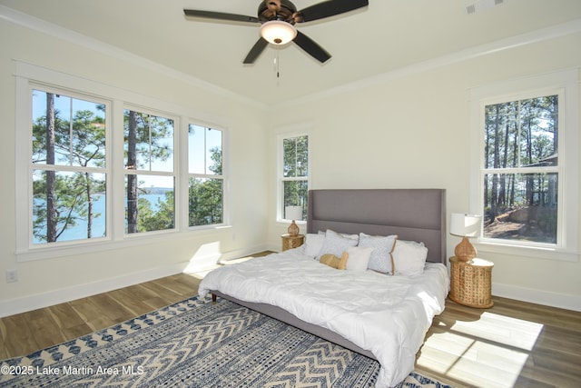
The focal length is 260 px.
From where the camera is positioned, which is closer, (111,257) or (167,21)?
(167,21)

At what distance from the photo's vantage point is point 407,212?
141 inches

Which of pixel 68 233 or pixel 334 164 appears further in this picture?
pixel 334 164

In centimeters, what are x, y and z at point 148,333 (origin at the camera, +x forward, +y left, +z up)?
(243, 131, -129)

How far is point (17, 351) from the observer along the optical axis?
216cm

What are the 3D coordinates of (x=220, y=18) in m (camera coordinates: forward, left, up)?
(2.15, 0.57, 1.43)

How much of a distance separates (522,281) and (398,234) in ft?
4.79

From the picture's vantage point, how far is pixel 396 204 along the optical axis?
12.1ft

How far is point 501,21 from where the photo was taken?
2.82 meters

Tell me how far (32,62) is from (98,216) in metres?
1.85

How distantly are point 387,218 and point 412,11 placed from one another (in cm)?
245

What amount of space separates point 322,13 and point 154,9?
1.78m

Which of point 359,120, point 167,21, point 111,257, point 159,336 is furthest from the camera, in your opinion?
point 359,120

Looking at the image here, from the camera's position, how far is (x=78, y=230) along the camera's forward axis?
3293mm

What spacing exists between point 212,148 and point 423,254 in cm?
377

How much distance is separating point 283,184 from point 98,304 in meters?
3.61

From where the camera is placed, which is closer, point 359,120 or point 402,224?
point 402,224

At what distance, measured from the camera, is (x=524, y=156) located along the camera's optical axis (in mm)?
3232

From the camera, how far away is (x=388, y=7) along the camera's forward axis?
2.61 meters

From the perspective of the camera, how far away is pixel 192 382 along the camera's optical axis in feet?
6.02

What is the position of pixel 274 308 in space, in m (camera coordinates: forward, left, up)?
(2.43, 0.15, -1.05)

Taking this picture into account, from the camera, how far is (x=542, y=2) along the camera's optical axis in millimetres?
2529

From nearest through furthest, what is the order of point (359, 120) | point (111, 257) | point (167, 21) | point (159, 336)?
point (159, 336) < point (167, 21) < point (111, 257) < point (359, 120)
